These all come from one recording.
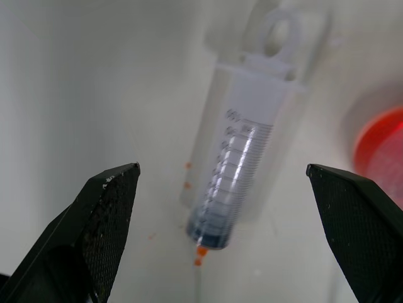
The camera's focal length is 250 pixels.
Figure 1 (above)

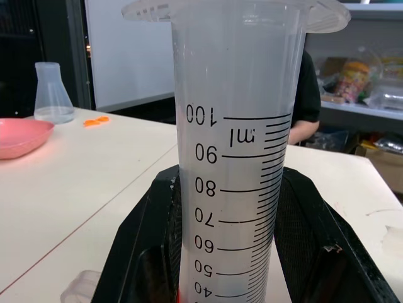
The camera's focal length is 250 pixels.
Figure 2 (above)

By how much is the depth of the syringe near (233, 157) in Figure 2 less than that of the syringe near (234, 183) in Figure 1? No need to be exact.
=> 4 in
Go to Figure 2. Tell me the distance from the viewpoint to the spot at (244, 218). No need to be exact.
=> 3 in
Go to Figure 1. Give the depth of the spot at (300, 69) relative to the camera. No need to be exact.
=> 6 in
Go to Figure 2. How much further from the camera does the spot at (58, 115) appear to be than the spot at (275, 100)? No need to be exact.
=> 21 in
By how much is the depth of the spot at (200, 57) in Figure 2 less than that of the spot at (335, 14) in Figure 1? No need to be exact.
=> 3 in
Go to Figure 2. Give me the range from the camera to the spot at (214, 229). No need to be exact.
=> 3 in
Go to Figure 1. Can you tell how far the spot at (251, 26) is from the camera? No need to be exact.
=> 6 in
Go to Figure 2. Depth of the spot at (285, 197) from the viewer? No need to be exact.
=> 3 in
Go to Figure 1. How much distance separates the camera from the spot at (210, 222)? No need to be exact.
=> 7 in
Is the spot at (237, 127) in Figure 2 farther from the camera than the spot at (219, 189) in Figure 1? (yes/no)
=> no
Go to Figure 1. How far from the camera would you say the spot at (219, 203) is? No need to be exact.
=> 6 in
